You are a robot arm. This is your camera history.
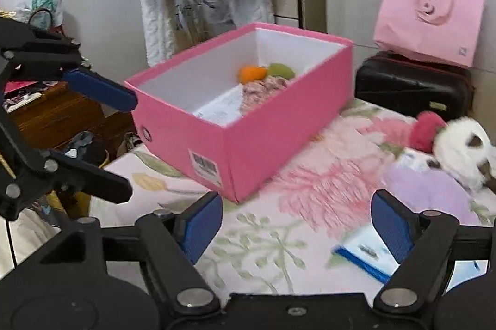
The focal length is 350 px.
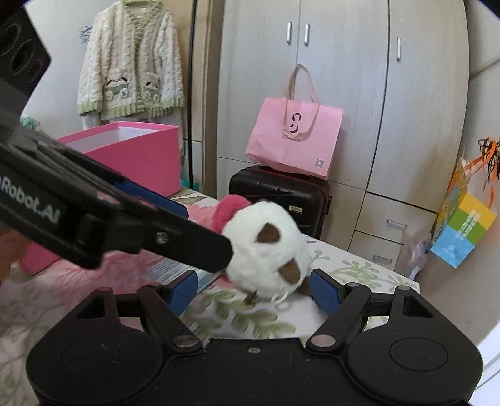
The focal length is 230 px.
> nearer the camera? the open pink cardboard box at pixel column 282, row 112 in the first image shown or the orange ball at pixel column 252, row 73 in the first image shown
The open pink cardboard box
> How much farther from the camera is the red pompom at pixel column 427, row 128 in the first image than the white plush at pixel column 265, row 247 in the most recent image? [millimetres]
254 millimeters
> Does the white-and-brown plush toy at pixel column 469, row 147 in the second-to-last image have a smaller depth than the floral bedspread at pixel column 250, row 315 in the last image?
No
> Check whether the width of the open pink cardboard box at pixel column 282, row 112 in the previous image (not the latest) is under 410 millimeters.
Yes
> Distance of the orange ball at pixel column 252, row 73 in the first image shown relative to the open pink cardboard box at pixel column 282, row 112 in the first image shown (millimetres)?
225 millimeters
